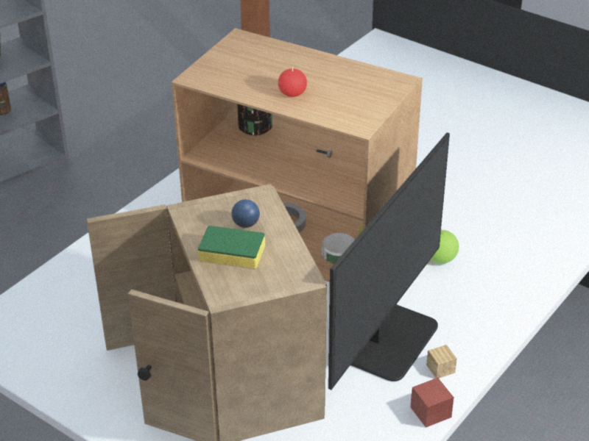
What's the depth of the monitor at column 386, row 277 in this frame, in m? Number only.
2.43

Would the cube at column 431, row 402 be farther from the viewpoint than the spot at column 538, row 62? Return a boolean.
false

the camera and the block at column 441, row 361 less than 5.2 metres apart? Return a boolean.
true

What is the distance between the sponge at column 231, row 246 and the block at column 441, row 361, measured point to point, in m? Number only.
0.55

Estimate the camera's range to the sponge at column 231, row 246. (in m) Number only.
2.22

